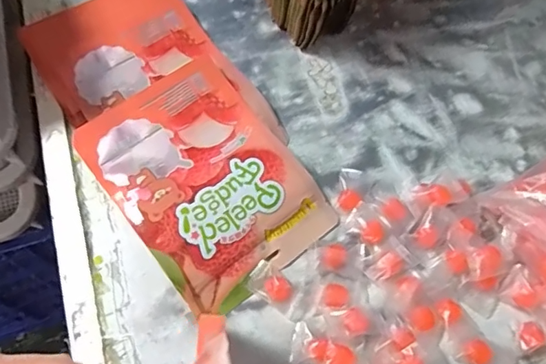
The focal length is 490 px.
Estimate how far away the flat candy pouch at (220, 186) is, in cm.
46.2
